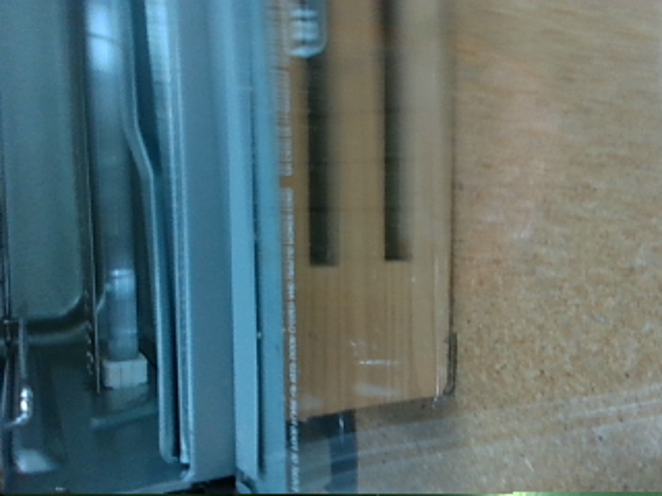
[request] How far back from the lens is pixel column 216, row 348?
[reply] 17.4 cm
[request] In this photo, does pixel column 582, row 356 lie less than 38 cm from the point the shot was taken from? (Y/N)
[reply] Y
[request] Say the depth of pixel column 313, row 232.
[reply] 17.7 cm
